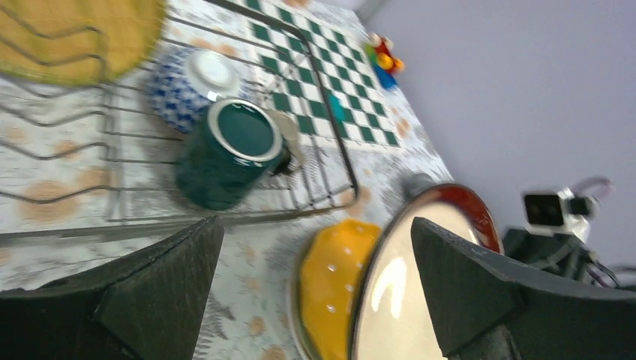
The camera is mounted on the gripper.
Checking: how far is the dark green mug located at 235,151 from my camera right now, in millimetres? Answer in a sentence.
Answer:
From the lens, the dark green mug located at 235,151 is about 278mm away.
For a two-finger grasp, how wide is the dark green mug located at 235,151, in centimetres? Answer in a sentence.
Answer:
The dark green mug located at 235,151 is approximately 8.0cm in width.
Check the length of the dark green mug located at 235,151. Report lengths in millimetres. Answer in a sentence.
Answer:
Measured end to end, the dark green mug located at 235,151 is approximately 119mm.
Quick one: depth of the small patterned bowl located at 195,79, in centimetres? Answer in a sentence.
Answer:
Relative to the camera, the small patterned bowl located at 195,79 sits at a depth of 33.5cm.
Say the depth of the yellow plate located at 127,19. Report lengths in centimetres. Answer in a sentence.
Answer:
The camera is separated from the yellow plate located at 127,19 by 29.5cm.
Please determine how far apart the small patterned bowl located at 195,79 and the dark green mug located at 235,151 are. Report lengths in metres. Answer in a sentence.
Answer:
The Euclidean distance from the small patterned bowl located at 195,79 to the dark green mug located at 235,151 measures 0.115m.
